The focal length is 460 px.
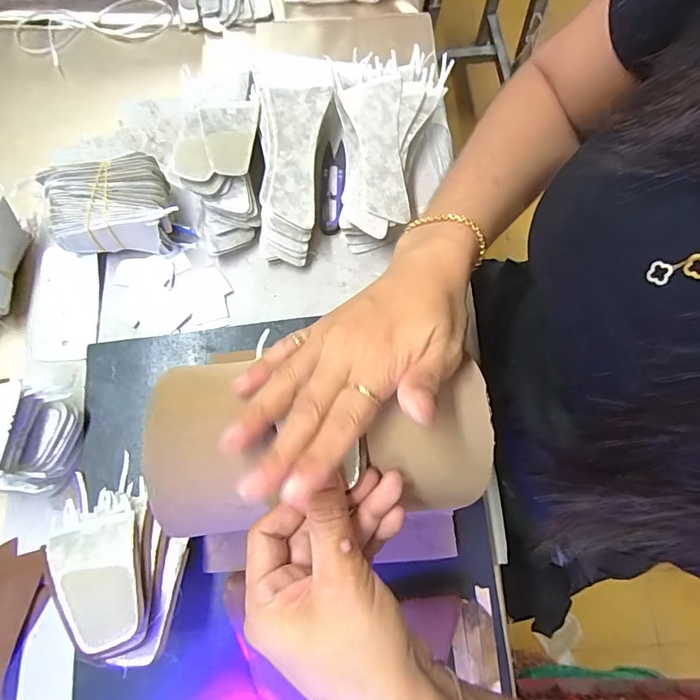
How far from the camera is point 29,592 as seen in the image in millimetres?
346

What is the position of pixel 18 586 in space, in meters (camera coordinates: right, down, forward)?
(-0.251, 0.179, 0.347)

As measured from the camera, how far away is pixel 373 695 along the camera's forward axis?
7.05 inches

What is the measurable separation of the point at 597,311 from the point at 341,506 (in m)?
0.161

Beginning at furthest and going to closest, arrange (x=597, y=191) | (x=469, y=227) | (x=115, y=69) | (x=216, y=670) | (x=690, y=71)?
(x=115, y=69), (x=216, y=670), (x=469, y=227), (x=597, y=191), (x=690, y=71)

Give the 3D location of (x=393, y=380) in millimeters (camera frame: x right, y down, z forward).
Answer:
(21, 15, 224)

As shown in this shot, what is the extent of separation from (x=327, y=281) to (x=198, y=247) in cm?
12.2

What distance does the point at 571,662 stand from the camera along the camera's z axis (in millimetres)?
755

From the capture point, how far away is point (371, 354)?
0.229 meters

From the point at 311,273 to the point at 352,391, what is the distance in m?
0.223

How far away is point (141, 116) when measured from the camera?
0.453m

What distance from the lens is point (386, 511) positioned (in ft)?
0.761

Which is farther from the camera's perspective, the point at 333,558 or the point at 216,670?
the point at 216,670

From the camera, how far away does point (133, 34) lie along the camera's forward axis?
47.9cm

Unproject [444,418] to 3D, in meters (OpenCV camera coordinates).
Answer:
(0.049, 0.035, 0.238)

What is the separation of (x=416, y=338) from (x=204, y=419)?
12.1 centimetres

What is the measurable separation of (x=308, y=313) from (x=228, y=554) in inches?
8.03

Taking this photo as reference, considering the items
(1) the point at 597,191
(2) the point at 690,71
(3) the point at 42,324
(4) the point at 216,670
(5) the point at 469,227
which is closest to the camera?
(2) the point at 690,71

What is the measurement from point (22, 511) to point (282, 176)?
0.346 meters

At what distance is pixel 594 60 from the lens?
281 millimetres

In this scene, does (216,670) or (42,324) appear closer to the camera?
(216,670)

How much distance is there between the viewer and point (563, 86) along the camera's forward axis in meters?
0.311

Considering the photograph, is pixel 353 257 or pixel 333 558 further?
pixel 353 257
